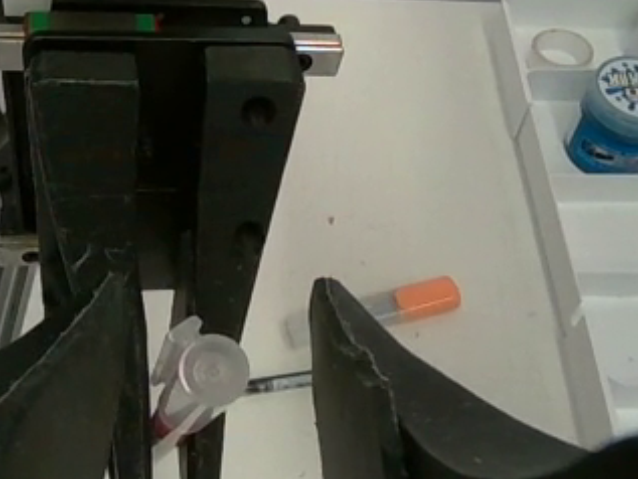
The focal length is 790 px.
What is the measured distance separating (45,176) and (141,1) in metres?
0.045

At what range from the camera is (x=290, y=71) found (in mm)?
171

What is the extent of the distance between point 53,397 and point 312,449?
41.1 centimetres

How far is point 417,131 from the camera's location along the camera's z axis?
2.076 feet

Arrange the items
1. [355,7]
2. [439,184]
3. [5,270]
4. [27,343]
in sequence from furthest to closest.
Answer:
1. [355,7]
2. [439,184]
3. [5,270]
4. [27,343]

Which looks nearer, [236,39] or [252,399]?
[236,39]

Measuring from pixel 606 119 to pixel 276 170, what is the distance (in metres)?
0.447

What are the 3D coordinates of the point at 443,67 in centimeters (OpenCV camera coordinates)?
(10.4, -14.6, 67.3)

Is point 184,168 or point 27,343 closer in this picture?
point 27,343

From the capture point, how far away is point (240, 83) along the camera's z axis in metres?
0.167

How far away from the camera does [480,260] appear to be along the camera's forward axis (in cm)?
56.9

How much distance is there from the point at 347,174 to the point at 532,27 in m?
0.225

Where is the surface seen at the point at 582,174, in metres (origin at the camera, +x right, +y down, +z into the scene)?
(0.198, -0.050, 0.613)

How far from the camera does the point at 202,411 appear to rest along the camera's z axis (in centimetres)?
18.3

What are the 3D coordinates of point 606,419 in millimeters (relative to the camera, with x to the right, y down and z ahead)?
(165, 103, 472)

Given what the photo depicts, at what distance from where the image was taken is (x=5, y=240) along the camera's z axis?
22.8 cm

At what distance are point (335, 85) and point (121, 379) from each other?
0.541 m

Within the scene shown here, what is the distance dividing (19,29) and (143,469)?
0.350 ft

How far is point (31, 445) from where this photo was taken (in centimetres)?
8.1

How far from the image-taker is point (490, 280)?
562 millimetres

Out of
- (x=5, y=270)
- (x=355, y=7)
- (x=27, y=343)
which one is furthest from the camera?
(x=355, y=7)

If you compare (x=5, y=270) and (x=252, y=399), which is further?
(x=5, y=270)

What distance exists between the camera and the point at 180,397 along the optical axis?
18.3 cm
